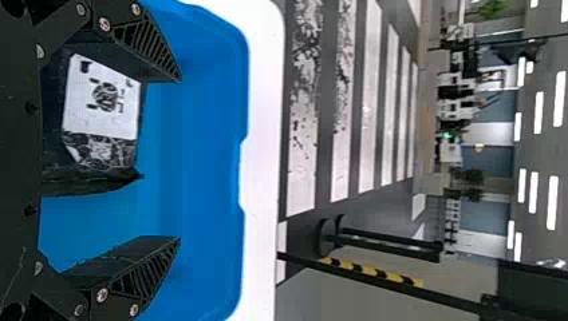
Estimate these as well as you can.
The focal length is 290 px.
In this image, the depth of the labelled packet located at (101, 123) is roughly 0.24 m.
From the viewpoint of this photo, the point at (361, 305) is 2.26 m away.
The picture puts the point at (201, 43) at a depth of 0.31 m.
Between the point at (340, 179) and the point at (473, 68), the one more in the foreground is the point at (340, 179).
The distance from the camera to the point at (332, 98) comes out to 2.51 m.
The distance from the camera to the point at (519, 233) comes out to 9.14 m.
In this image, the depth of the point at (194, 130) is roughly 0.34 m.
